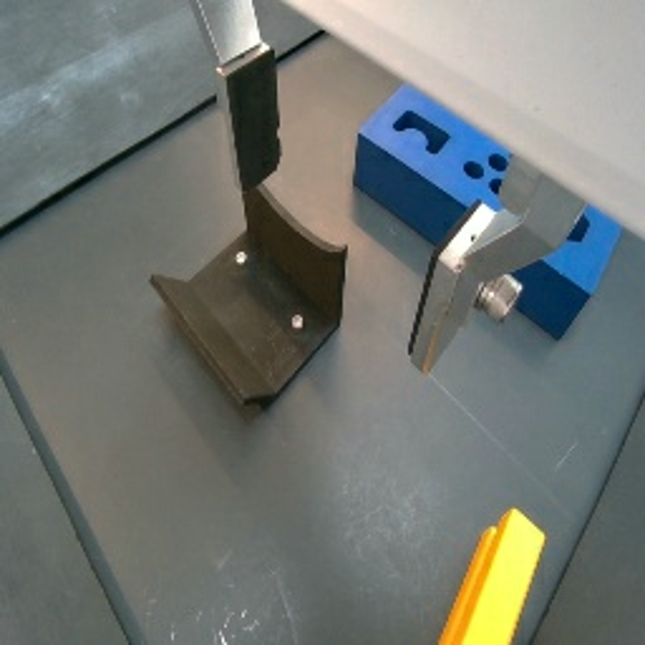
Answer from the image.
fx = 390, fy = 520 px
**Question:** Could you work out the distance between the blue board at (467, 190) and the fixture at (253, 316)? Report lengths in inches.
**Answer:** 8.1 in.

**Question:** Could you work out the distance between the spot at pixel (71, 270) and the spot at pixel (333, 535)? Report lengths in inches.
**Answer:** 11.9 in.

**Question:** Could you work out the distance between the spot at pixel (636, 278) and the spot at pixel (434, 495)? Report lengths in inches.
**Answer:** 10.5 in.

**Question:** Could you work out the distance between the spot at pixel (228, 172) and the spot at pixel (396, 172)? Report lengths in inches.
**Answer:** 7.2 in.

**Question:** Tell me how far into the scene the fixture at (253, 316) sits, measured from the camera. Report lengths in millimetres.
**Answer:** 340 mm.

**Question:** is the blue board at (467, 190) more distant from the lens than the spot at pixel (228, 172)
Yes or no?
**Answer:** No.

